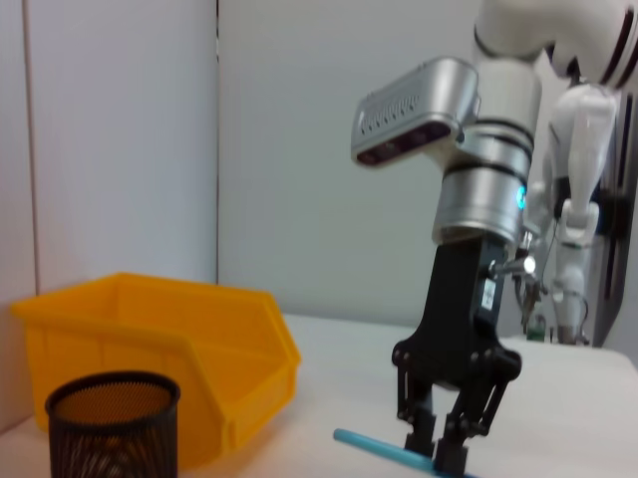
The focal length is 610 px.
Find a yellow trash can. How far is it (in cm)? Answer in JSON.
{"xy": [220, 341], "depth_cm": 60.0}
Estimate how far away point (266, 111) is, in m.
0.896
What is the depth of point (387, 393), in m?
0.659
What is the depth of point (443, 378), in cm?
38.9
